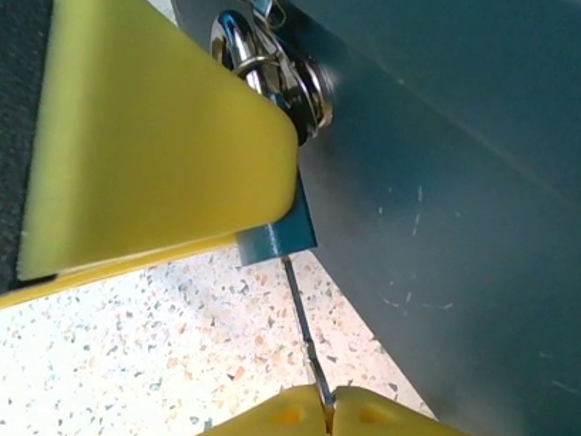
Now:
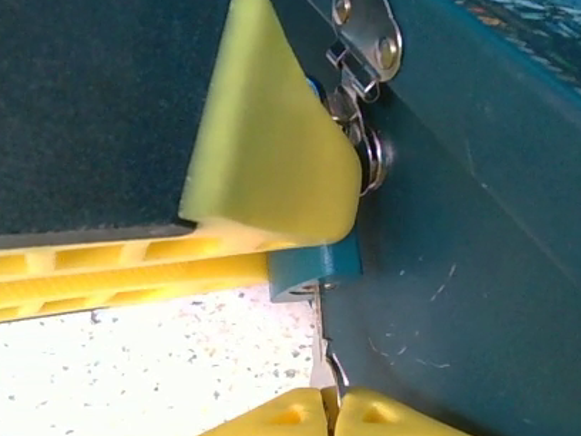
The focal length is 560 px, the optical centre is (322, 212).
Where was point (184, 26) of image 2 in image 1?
moved
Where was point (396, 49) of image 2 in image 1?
moved
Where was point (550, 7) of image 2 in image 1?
out of view
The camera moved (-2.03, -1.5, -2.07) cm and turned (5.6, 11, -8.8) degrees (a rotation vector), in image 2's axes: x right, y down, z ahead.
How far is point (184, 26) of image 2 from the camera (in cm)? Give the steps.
Same point in image 1: it moved, so can't triangulate
Depth ~ 6.5 cm
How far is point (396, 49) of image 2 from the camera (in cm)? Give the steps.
Same point in image 1: it moved, so can't triangulate
Depth ~ 7.7 cm
